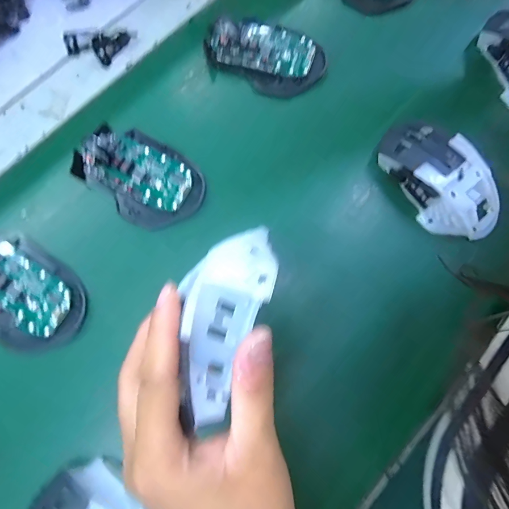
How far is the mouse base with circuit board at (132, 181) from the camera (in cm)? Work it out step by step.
Edge pixels: (93, 131), (192, 215)
Actual size ~ 11.3 cm
Apparent size = sqrt((192 - 93)**2 + (215 - 131)**2) = 130 px
Focal length ~ 340 px
Distance = focal length * actual size / apparent size = 340 * 11.3 / 130 = 29.6 cm
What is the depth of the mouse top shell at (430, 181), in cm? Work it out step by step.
Edge pixels: (404, 123), (484, 238)
Actual size ~ 11.6 cm
Apparent size = sqrt((484 - 404)**2 + (238 - 123)**2) = 140 px
Distance = focal length * actual size / apparent size = 340 * 11.6 / 140 = 28.2 cm
